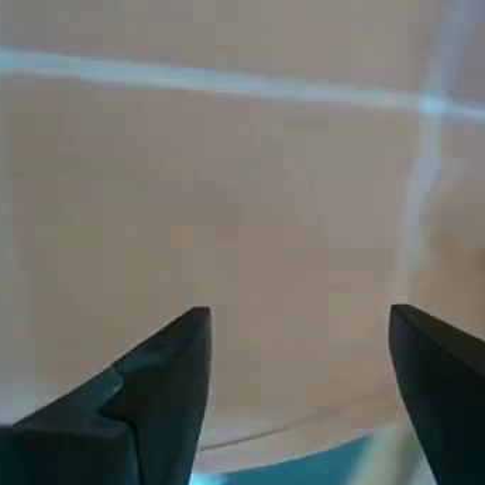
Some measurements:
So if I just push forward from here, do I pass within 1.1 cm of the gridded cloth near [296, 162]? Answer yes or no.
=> No.
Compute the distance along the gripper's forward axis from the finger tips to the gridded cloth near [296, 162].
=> Around 86 mm to go.
